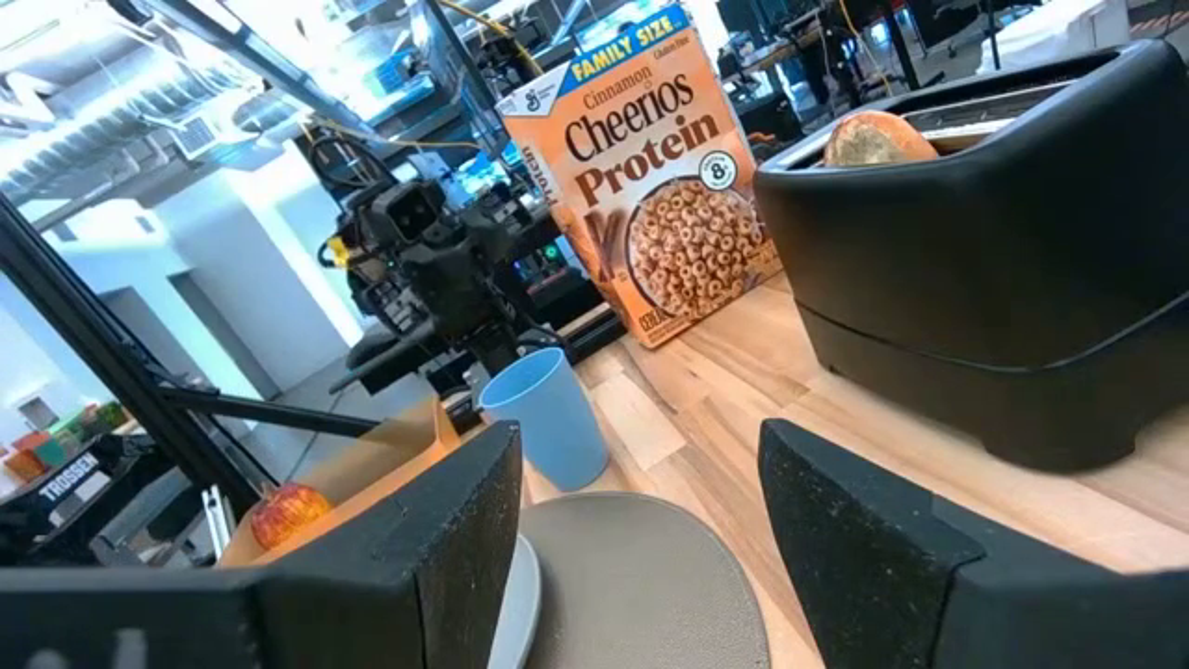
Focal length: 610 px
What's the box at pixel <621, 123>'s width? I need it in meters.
0.215

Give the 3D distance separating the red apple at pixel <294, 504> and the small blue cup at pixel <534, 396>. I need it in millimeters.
310

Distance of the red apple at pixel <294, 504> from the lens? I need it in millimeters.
601

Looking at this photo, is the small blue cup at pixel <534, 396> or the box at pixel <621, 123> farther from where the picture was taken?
box

